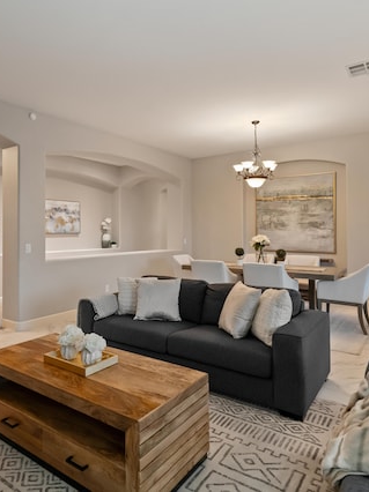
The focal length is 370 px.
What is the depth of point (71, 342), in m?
2.221
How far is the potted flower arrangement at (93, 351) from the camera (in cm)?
213.9
